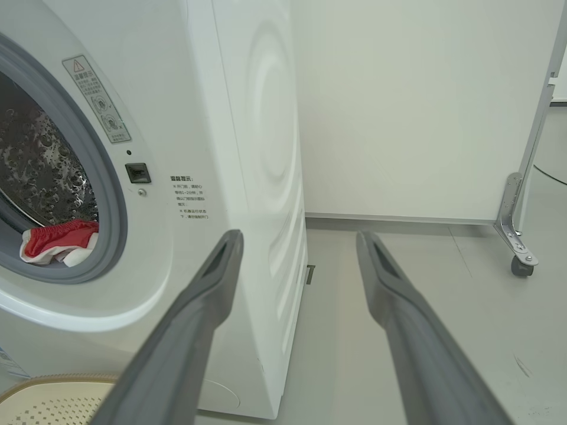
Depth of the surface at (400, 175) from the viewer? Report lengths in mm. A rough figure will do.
875
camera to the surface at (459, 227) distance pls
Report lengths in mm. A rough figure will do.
1025
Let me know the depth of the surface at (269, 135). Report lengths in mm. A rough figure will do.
419
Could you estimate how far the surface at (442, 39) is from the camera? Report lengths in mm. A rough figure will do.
689
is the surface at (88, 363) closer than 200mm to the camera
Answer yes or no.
No.
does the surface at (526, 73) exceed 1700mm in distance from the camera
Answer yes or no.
No.
